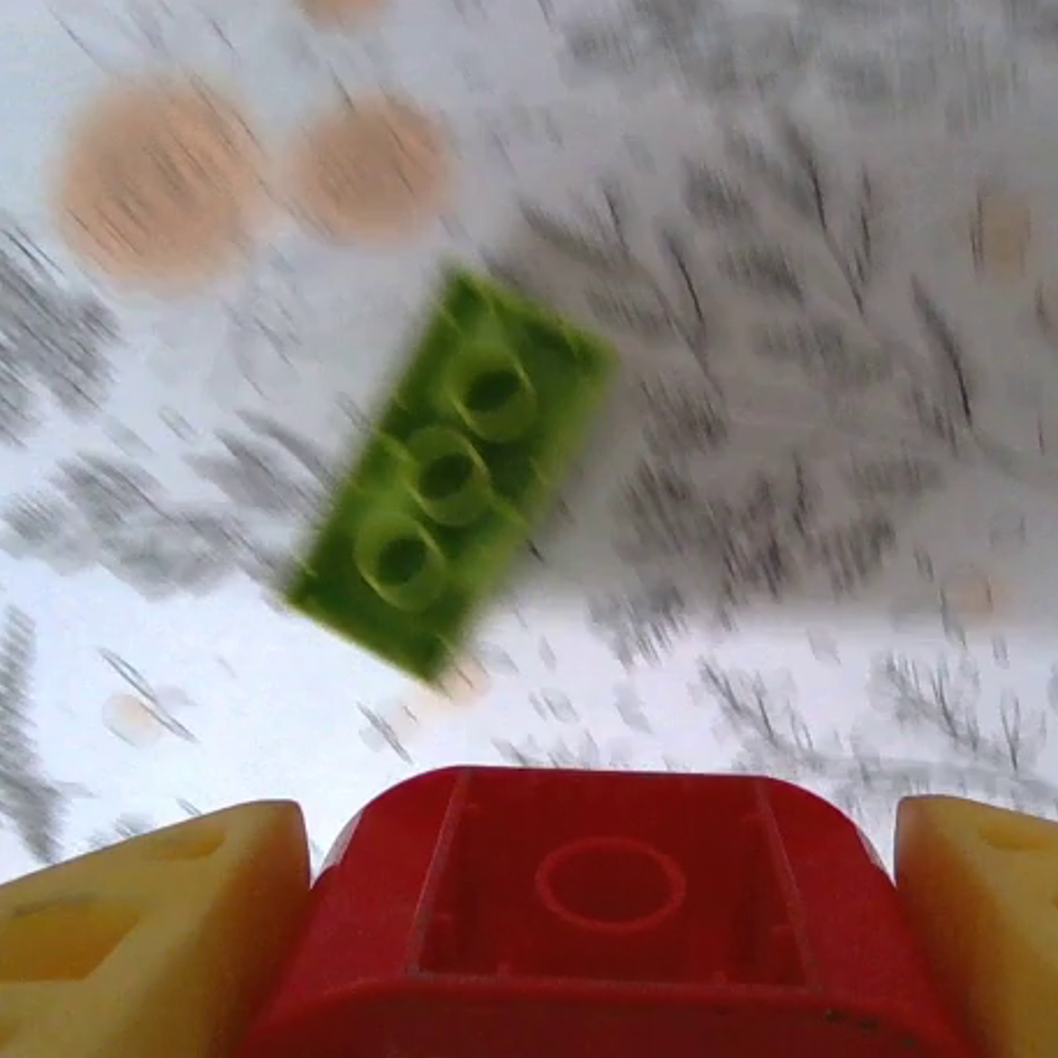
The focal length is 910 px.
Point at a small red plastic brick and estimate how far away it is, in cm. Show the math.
Location: (508, 913)
Endpoints: (311, 913), (901, 913)
Span in pixels = 901 - 311 = 590 px
True span ~ 5.0 cm
Distance from the camera = focal length * true span / span in pixels = 910 * 5.0 / 590 = 7.7 cm
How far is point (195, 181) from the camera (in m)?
0.175
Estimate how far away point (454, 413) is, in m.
0.151
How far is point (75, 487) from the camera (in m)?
0.175
